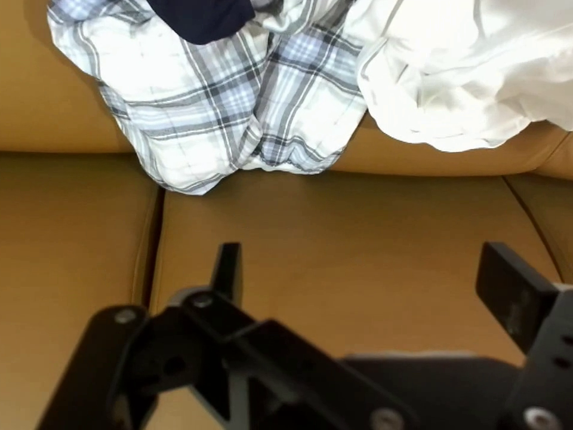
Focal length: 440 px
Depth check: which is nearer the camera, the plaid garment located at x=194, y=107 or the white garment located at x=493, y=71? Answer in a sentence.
Between the plaid garment located at x=194, y=107 and the white garment located at x=493, y=71, the one closer to the camera is the white garment.

